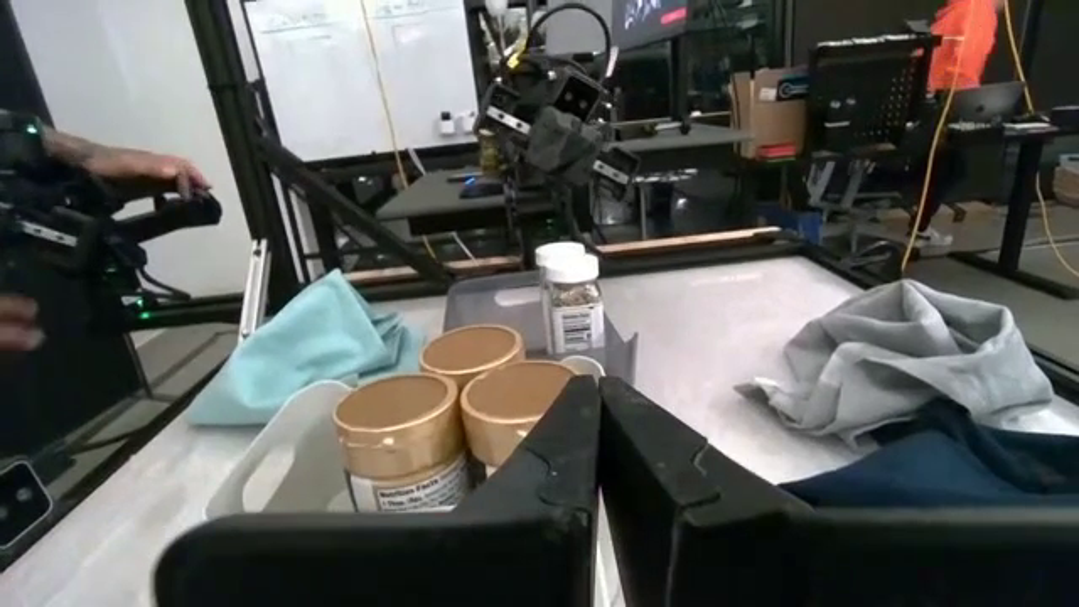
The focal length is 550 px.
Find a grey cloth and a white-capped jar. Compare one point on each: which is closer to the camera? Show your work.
Grey cloth: at (916, 344), depth ~ 36.6 cm
White-capped jar: at (575, 297), depth ~ 45.2 cm
Depths: 36.6 < 45.2
Closer to the camera: grey cloth
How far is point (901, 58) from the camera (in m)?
2.01
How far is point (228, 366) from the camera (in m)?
0.46
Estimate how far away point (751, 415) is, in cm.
41.5
